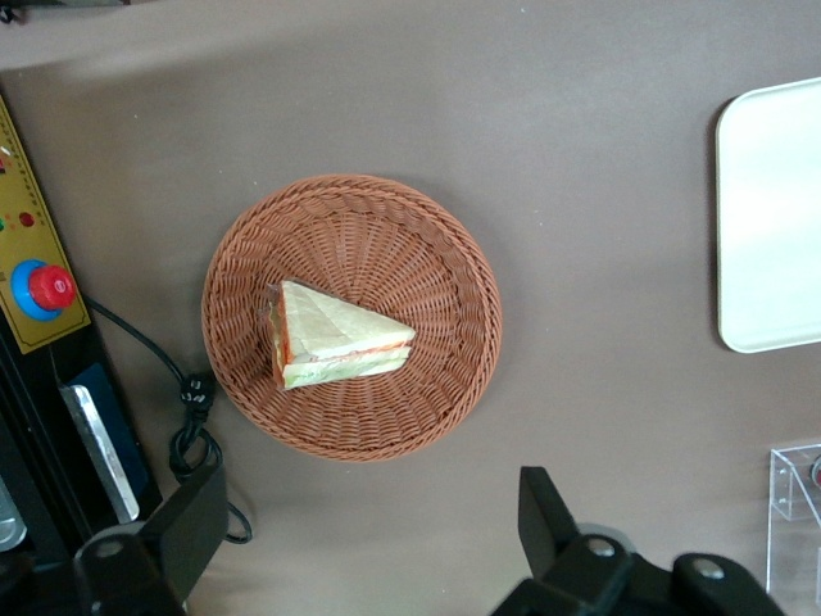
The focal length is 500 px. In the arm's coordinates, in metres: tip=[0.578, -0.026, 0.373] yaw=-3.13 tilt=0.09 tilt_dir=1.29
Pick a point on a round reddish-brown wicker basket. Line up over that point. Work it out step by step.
Round reddish-brown wicker basket: pixel (366, 238)
Going straight down, the gripper lands at: (409, 277)
Offset right in the picture ≈ -0.043 m
Offset up in the picture ≈ 0.040 m
Picture right, in the arm's axes = (cos(yaw), sin(yaw)) = (cos(-3.13), sin(-3.13)) = (-1.000, -0.012)
Picture up, in the arm's axes = (-sin(yaw), cos(yaw)) = (0.012, -1.000)
Move = offset right × picture right + offset up × picture up = -0.043 × (-1.000, -0.012) + 0.040 × (0.012, -1.000) = (0.043, -0.039) m
Target = tip + move = (0.578, -0.026) + (0.043, -0.039) = (0.621, -0.065) m
Length of the move = √(0.043² + (-0.039)²) = 0.058 m
Already lined up (within 0.02 m)? 0.058 ≥ 0.02, so no
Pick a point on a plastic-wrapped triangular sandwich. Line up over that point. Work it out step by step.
Plastic-wrapped triangular sandwich: pixel (329, 339)
Going straight down, the gripper lands at: (409, 277)
Offset right in the picture ≈ -0.069 m
Offset up in the picture ≈ -0.040 m
Picture right, in the arm's axes = (cos(yaw), sin(yaw)) = (cos(-3.13), sin(-3.13)) = (-1.000, -0.012)
Picture up, in the arm's axes = (-sin(yaw), cos(yaw)) = (0.012, -1.000)
Move = offset right × picture right + offset up × picture up = -0.069 × (-1.000, -0.012) + (-0.040) × (0.012, -1.000) = (0.069, 0.041) m
Target = tip + move = (0.578, -0.026) + (0.069, 0.041) = (0.647, 0.015) m
Length of the move = √(0.069² + 0.041²) = 0.080 m
Already lined up (within 0.02 m)? 0.080 ≥ 0.02, so no
